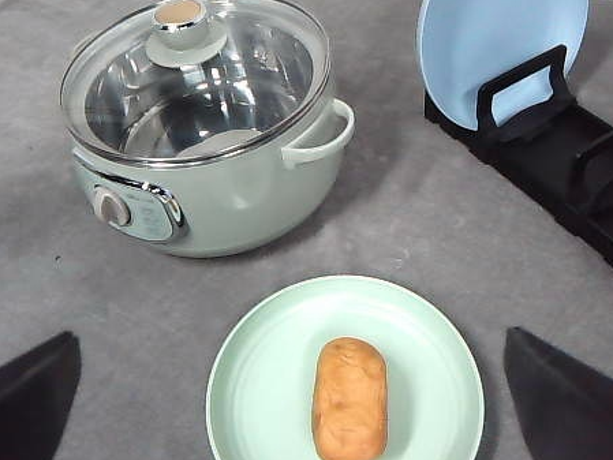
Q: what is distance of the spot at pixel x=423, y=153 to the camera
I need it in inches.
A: 24.9
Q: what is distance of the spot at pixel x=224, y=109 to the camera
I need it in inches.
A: 24.8
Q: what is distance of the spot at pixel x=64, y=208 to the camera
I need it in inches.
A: 25.0
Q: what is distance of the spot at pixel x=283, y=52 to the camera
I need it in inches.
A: 22.9
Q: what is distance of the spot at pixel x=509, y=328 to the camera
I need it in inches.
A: 19.8
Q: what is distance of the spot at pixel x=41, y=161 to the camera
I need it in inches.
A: 26.9
